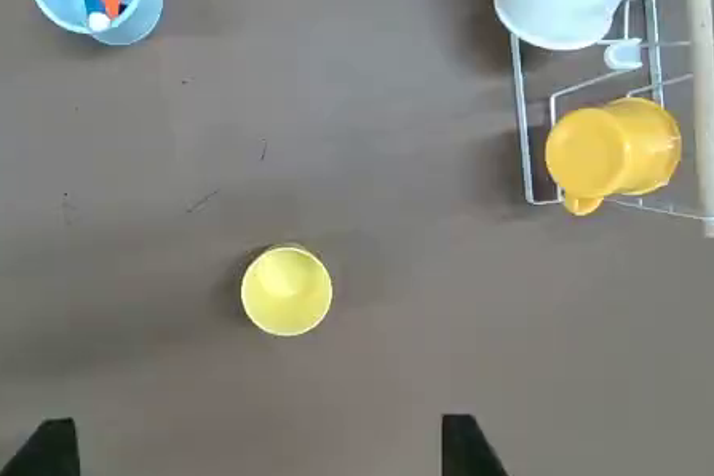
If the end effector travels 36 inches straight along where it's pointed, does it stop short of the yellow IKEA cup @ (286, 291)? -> No.
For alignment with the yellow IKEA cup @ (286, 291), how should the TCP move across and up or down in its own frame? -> Left 0.2 inches, then down 2.9 inches.
